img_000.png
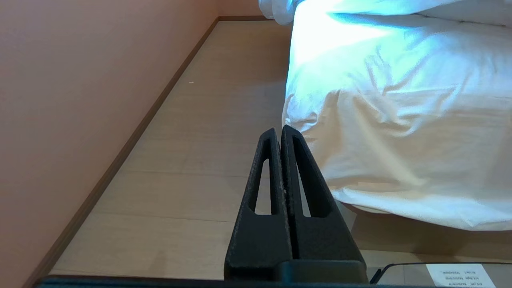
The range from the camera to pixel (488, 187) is 18.3in.
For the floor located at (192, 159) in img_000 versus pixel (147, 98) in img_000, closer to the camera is the floor located at (192, 159) in img_000.
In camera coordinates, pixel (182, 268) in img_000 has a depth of 29.3in.
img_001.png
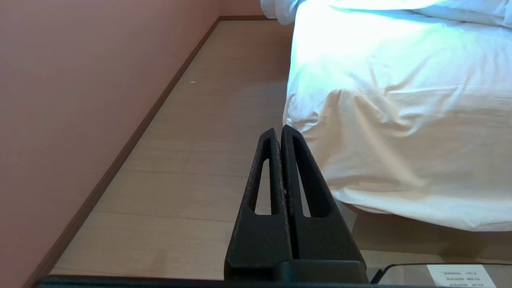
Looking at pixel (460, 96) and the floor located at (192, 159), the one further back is the floor located at (192, 159).
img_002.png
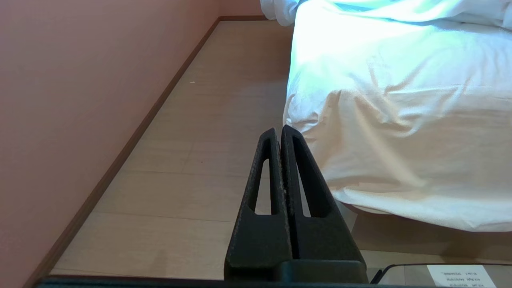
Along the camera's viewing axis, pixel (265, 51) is 65.7in out.
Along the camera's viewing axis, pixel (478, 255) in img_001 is 27.5in out.
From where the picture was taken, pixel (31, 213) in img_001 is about 26.7in away.
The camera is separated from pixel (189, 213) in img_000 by 34.2in.
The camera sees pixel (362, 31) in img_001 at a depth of 19.5in.
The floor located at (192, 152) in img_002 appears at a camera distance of 41.9in.
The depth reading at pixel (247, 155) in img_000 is 41.2in.
